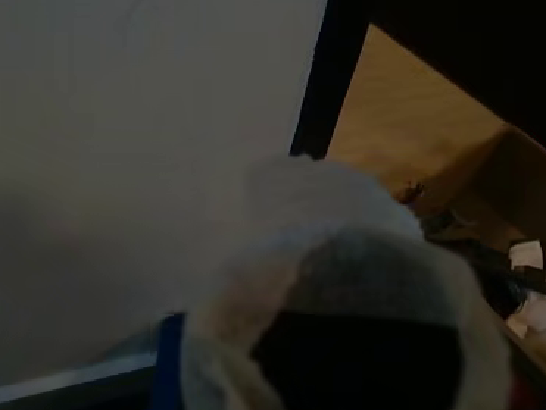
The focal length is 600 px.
- What's farther from the viewpoint: the surface at column 3, row 353 or the surface at column 283, row 274?
- Looks like the surface at column 3, row 353.
- What is the Euclidean distance between the surface at column 109, row 160 and the surface at column 8, row 363 in centimetres?
- About 29.0 centimeters apart.
- Which is the far one, the surface at column 143, row 238 or the surface at column 8, row 363?
- The surface at column 8, row 363 is more distant.
- Can you tell if the surface at column 18, row 284 is closer to the camera than the surface at column 108, row 376? Yes or no?
- yes
- I want to know how far the surface at column 109, row 160 is from the camera. [centimetres]
- Approximately 38.9 centimeters.
- I'm wondering how far the surface at column 143, row 238 is from the surface at column 3, row 353. [centimetres]
- My estimate is 19.4 centimeters.
